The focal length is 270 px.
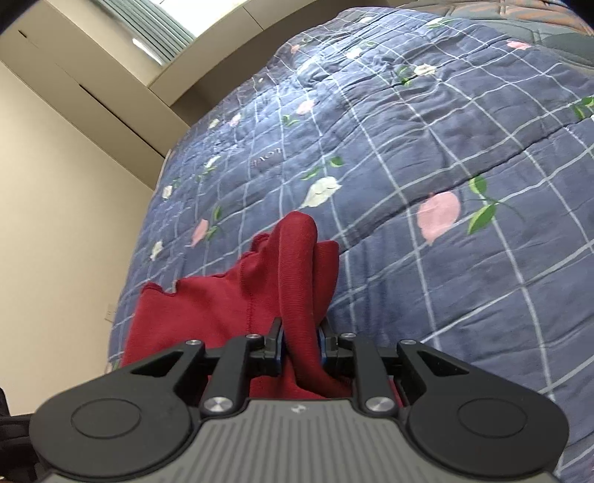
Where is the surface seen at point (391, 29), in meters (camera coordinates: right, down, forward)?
(0.210, -0.530, 0.446)

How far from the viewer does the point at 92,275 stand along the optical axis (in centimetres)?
112.0

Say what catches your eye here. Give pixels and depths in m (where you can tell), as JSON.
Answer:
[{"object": "quilt", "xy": [445, 130], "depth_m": 0.238}, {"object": "sweater", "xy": [208, 316]}, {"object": "beige wall", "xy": [55, 167]}]

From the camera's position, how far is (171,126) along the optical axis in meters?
1.398

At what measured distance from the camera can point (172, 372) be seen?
6.8 centimetres

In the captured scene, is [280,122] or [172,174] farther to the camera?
[172,174]

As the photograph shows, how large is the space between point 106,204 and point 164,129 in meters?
0.578

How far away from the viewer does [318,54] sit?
59.6 centimetres

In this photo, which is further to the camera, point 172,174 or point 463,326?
point 172,174

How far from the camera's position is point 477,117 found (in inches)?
8.59

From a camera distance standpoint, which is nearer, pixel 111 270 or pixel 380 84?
pixel 380 84

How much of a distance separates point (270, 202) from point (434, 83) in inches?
11.12

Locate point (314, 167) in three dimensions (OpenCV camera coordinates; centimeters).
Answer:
(1.8, -12.0, 35.0)

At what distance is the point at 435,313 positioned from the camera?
16.9cm

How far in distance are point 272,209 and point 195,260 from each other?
5.82 inches

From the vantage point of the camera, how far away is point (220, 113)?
2.713ft

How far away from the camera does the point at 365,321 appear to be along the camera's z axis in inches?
7.83

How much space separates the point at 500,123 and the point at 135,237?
1.765 metres
